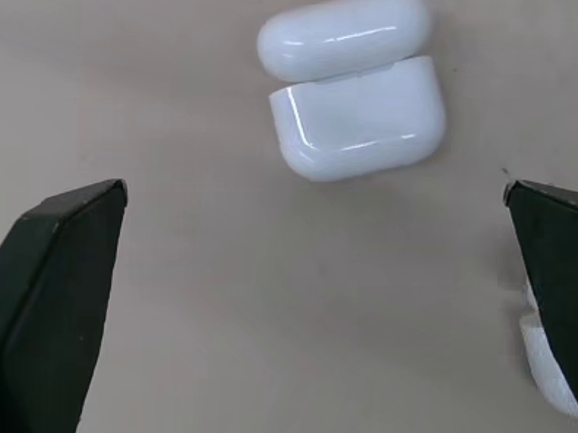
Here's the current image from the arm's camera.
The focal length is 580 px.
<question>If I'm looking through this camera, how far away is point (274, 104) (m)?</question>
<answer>0.162</answer>
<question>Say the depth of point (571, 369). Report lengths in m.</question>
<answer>0.084</answer>
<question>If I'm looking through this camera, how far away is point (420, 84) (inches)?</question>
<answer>6.1</answer>
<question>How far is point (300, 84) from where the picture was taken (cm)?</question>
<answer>15.8</answer>
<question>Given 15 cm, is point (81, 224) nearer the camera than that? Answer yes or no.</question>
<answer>yes</answer>
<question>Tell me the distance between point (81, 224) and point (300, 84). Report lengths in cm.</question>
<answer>9.3</answer>
